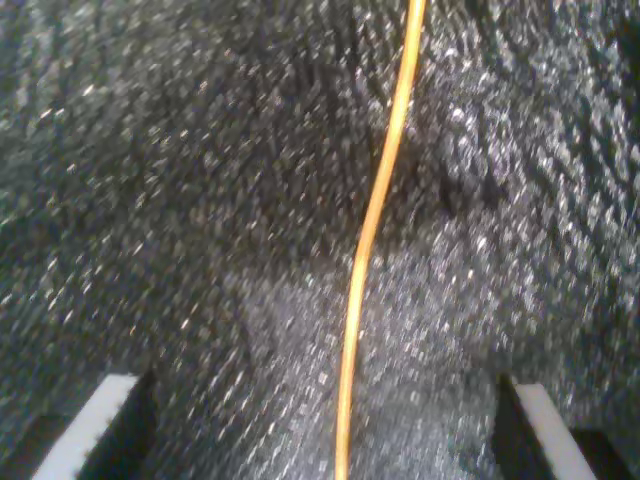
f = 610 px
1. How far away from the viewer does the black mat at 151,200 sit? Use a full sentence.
The black mat at 151,200 sits 26.7 cm from the camera.
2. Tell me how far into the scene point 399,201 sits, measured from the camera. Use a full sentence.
The photo places point 399,201 at a depth of 26.9 cm.
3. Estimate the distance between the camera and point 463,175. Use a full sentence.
From the viewpoint of this photo, point 463,175 is 26.7 cm away.
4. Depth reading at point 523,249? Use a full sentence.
The depth of point 523,249 is 27.4 cm.
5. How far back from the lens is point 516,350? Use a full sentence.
The camera's distance to point 516,350 comes out to 28.4 cm.
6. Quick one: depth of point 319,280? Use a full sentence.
In camera coordinates, point 319,280 has a depth of 27.6 cm.
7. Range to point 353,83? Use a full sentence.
By my estimate, point 353,83 is 25.8 cm from the camera.
